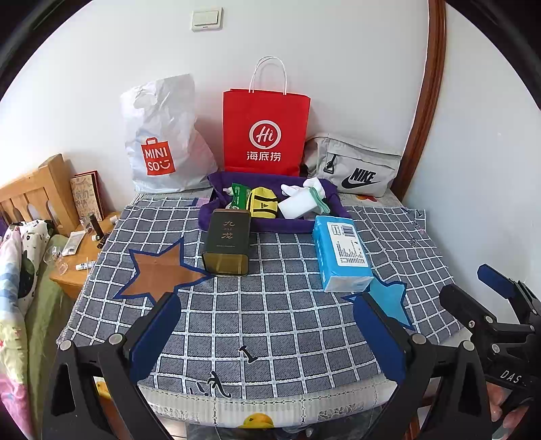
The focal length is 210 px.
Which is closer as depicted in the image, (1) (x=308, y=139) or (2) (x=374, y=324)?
(2) (x=374, y=324)

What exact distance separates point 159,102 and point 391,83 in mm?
748

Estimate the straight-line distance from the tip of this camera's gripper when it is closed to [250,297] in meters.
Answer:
0.231

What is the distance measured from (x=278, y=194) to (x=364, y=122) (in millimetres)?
437

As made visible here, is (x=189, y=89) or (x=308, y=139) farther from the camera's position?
(x=308, y=139)

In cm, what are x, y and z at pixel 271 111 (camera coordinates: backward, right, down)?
(-47.2, 1.1, -32.0)

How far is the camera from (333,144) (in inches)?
22.04

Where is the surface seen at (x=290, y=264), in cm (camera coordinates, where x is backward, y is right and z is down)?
(-40.6, 4.6, 5.8)

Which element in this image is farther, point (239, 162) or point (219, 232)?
point (239, 162)

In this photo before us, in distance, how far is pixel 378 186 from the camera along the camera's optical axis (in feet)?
2.046

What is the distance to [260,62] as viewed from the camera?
45.9 cm

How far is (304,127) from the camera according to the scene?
0.509 m

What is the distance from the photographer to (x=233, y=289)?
35.5cm

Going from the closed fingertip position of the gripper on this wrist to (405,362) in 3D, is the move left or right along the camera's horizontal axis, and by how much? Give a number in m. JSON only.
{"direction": "right", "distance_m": 0.052}

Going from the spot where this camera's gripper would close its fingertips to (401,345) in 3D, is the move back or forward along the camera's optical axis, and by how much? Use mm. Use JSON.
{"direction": "back", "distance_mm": 69}

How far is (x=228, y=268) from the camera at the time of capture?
14.37 inches

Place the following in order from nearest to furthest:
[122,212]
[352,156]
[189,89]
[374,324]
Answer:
[374,324] → [189,89] → [122,212] → [352,156]

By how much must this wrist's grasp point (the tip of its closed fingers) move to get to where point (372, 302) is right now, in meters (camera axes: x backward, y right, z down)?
(0.036, 0.054, 0.000)

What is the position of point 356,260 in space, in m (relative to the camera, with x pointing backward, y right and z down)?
(-0.357, 0.163, 0.045)

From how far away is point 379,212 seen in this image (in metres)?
0.586

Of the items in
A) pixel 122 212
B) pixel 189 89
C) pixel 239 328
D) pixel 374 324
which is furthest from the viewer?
pixel 122 212

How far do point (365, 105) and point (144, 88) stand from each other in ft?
2.230

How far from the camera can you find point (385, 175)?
0.603 m

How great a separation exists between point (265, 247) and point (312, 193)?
0.164 m

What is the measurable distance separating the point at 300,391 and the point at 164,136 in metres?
0.562

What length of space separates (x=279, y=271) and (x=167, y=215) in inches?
12.14

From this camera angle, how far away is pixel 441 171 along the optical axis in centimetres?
54.4
